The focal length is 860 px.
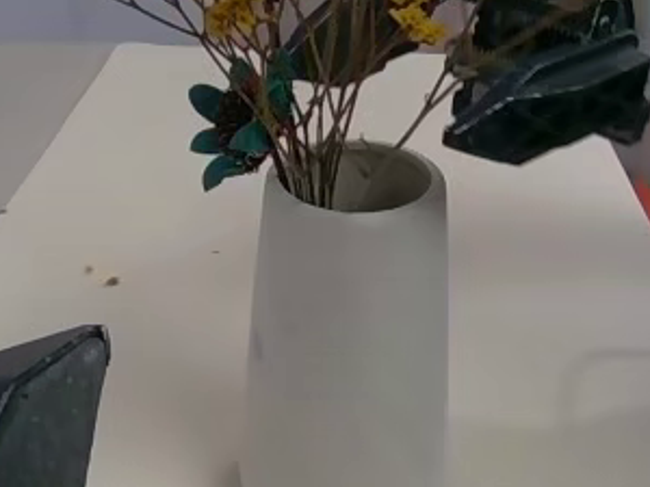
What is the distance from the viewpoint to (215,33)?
0.746 ft

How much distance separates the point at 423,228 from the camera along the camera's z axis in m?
0.253

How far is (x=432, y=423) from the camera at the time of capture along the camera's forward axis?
0.291 meters

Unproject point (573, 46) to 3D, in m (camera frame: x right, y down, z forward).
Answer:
(0.072, -0.057, 0.252)

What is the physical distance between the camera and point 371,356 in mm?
263

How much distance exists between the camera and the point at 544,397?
371 mm

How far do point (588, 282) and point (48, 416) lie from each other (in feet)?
1.319

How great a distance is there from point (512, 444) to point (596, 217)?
206 millimetres

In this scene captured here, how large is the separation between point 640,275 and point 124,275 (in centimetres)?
27.3

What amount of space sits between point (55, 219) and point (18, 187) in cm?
4.9

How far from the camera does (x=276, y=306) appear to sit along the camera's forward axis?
262mm

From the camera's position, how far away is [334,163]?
0.841 ft

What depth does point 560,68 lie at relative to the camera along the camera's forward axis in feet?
0.803

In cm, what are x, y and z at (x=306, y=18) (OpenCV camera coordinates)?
(-0.5, -5.9, 22.7)

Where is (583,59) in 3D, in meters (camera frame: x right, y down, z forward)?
(0.074, -0.053, 0.248)

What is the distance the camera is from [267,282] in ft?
0.863

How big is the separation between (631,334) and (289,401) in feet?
0.691
